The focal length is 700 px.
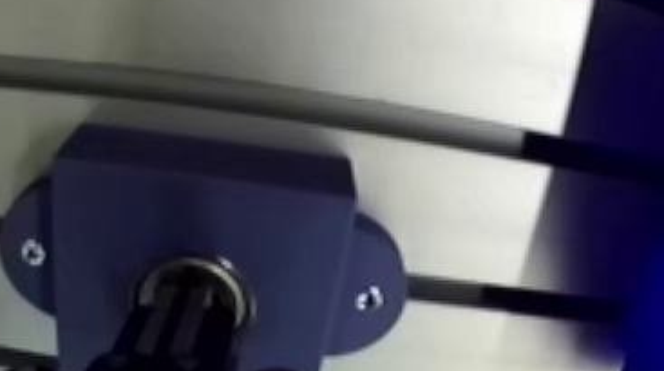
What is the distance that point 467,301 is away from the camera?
0.212 meters

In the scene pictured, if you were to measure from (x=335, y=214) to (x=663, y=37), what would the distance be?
4.11 inches

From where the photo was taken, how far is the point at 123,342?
147mm

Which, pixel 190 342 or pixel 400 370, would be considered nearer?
pixel 190 342

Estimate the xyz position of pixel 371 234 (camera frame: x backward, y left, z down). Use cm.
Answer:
(-18.9, -1.1, 1.3)

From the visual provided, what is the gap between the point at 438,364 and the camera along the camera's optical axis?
0.715 ft

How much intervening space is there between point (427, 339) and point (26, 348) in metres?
0.132

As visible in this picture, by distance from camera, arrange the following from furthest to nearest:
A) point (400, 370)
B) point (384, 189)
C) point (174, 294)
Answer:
point (400, 370), point (384, 189), point (174, 294)

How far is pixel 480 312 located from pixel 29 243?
0.137m

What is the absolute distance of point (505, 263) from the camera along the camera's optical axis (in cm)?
20.3

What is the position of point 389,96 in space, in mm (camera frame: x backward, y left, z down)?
(-180, -15, -23)

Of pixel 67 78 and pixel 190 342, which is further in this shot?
pixel 67 78

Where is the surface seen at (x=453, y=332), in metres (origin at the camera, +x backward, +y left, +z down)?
(-0.213, -0.038, 0.046)

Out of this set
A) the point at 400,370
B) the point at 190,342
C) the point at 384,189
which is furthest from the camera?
the point at 400,370

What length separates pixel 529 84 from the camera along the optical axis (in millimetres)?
180

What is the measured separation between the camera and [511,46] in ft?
0.576

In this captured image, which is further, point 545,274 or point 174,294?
point 545,274

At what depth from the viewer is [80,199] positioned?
0.163m

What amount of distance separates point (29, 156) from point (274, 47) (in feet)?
0.248

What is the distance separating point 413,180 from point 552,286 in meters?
0.059

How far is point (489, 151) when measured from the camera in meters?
0.190

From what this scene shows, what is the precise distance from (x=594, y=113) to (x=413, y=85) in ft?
0.172

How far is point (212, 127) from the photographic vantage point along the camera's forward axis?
18.3 cm
